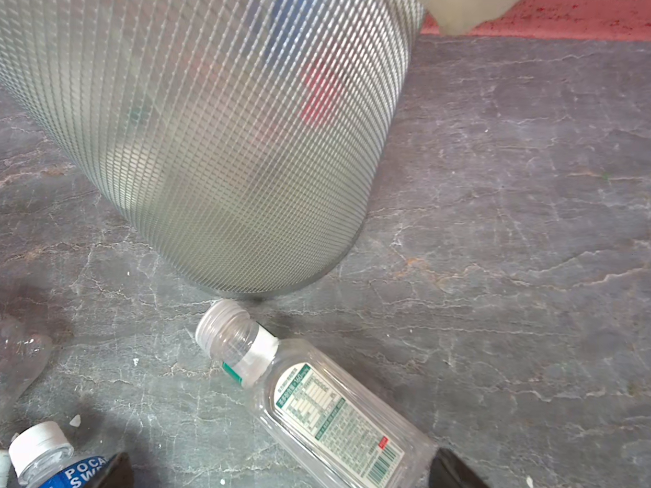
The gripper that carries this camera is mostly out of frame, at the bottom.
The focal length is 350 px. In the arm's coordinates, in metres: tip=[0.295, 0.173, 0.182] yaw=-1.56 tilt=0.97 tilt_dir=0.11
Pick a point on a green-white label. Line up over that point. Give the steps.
Green-white label: pixel (326, 418)
Where the gripper would land: (304, 474)
Error right in the image ≈ 0.015 m
Error up in the image ≈ 0.026 m
Image right, in the arm's axes = (cos(yaw), sin(yaw)) = (cos(-1.56), sin(-1.56)) = (0.011, -1.000)
Image up, in the arm's axes = (-sin(yaw), cos(yaw)) = (1.000, 0.011)
Move = error right × image right + error up × image up = 0.015 × (0.011, -1.000) + 0.026 × (1.000, 0.011) = (0.026, -0.015) m
Goal = tip + move = (0.295, 0.173) + (0.026, -0.015) = (0.321, 0.158) m
Distance to move = √(0.026² + (-0.015)²) = 0.030 m
Already lined up (within 0.02 m)? 0.030 ≥ 0.02, so no
